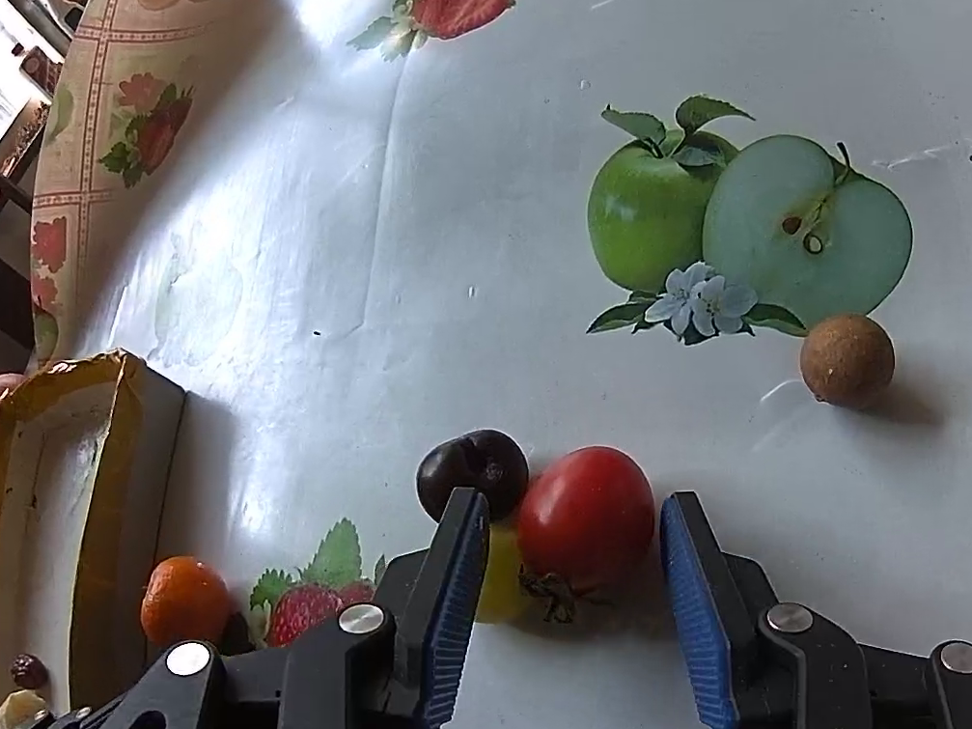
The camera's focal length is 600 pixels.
> Can I get the width of the red tomato seen at (584,518), in centimeters?
Around 2.9 centimeters.
> What's the distance from my viewpoint to the tangerine seen at (187,602), in centimeters?
Around 14.6 centimeters.
> So how far away from us is the brown ball seen at (847,353) in this picture, in centimeters?
Around 11.4 centimeters.
